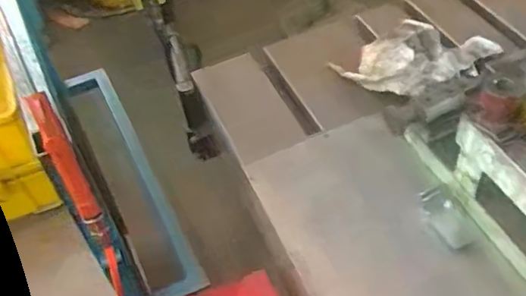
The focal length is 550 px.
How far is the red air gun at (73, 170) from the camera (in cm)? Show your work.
Endpoints: (33, 94), (104, 247)
Real size ≈ 17.4 cm
Apparent size = √((104 − 33)² + (247 − 94)²) = 169 px
Distance from the camera = focal length × real size / apparent size = 550 × 17.4 / 169 = 56.6 cm
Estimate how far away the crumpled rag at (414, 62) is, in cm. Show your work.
Endpoints: (327, 65), (502, 49)
Real size ≈ 27.1 cm
Apparent size = √((502 − 327)² + (65 − 49)²) = 176 px
Distance from the camera = focal length × real size / apparent size = 550 × 27.1 / 176 = 84.7 cm
